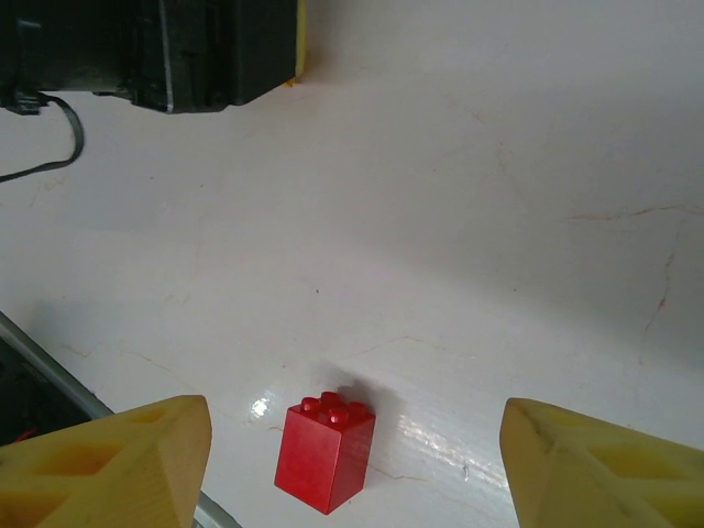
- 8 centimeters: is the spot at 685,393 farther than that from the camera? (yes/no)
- yes
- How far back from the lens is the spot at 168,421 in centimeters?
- 7.8 centimeters
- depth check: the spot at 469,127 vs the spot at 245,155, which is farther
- the spot at 245,155
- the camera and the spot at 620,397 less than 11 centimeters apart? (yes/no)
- no
